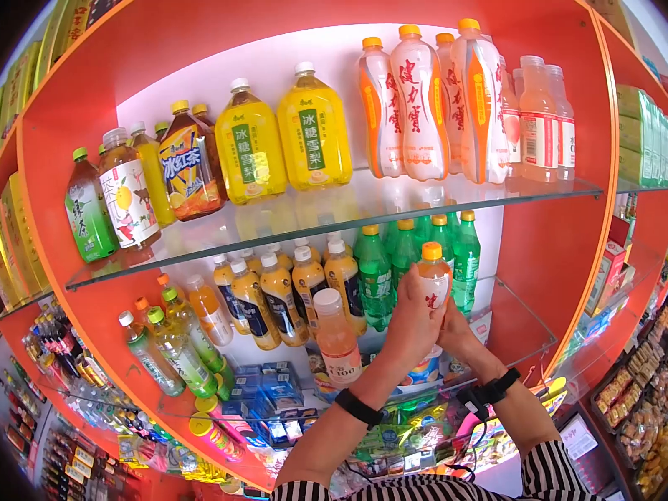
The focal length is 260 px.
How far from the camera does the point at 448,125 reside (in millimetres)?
312

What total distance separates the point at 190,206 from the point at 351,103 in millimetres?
338

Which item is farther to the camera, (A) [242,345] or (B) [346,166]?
(A) [242,345]

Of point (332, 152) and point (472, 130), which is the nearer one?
point (472, 130)

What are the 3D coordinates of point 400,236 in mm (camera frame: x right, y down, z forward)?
(123, -26, 464)

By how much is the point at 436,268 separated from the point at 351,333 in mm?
166

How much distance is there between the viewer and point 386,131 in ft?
1.108

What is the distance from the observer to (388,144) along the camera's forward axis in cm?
34.3

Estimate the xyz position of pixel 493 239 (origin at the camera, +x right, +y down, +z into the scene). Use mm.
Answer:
(426, -33, 591)

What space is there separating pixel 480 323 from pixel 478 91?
0.652 metres

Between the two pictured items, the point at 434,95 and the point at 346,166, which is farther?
the point at 346,166

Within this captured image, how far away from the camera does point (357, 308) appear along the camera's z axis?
507mm

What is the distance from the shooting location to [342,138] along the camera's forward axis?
338 millimetres

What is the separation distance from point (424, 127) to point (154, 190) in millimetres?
424

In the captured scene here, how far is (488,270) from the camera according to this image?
25.03 inches

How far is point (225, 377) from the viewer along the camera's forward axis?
2.168 ft

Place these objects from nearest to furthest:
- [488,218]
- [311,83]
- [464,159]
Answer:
1. [464,159]
2. [311,83]
3. [488,218]

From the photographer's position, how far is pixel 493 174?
26.6 cm

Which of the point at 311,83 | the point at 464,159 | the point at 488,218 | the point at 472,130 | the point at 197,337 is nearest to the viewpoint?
the point at 472,130

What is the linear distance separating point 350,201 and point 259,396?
611 mm

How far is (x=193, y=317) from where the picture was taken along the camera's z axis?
1.440ft

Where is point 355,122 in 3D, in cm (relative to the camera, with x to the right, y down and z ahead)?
(3.9, -24.7, 45.1)

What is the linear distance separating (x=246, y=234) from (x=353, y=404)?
286 millimetres
